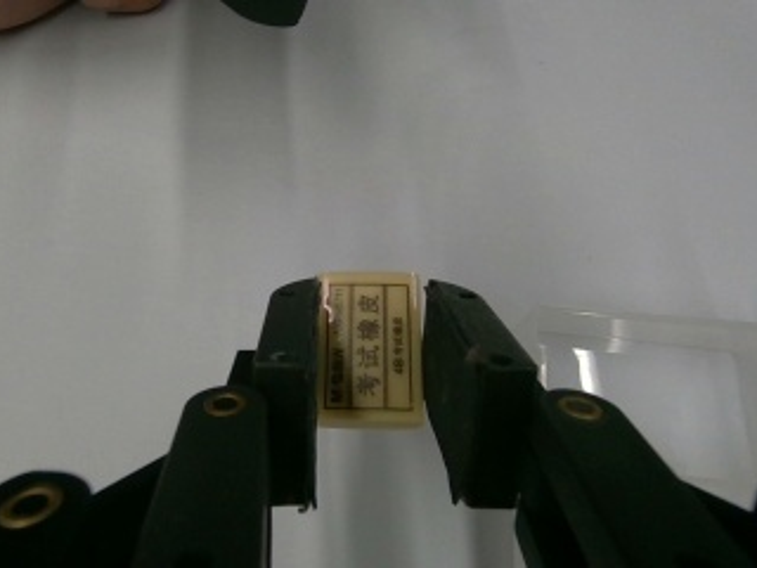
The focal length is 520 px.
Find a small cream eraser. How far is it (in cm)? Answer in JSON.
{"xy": [367, 313], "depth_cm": 9.3}
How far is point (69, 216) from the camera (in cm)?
17.8
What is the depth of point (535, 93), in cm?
19.4
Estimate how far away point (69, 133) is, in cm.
19.0
